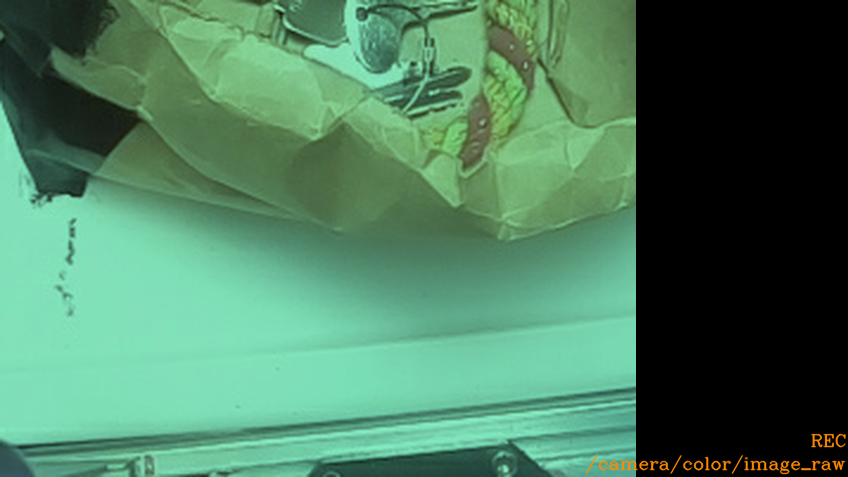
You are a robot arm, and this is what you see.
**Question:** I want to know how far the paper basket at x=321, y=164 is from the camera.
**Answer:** 189 millimeters.

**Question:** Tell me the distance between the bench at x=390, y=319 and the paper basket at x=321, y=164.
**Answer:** 117 millimeters.

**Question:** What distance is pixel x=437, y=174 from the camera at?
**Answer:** 183 millimeters.

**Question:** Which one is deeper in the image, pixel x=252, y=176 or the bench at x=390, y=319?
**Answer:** The bench at x=390, y=319.

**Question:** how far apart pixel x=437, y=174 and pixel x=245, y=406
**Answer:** 146 millimeters.

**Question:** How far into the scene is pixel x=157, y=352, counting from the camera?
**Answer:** 296 millimeters.

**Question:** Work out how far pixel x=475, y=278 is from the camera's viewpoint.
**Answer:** 291 millimeters.

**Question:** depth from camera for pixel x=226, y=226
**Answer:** 296 millimeters.

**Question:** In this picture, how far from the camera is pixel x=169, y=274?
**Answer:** 297 millimeters.

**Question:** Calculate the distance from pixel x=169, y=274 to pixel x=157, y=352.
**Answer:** 30 millimeters.

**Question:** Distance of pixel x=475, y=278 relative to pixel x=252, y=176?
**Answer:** 121 millimeters.

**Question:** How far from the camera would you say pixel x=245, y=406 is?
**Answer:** 294 millimeters.

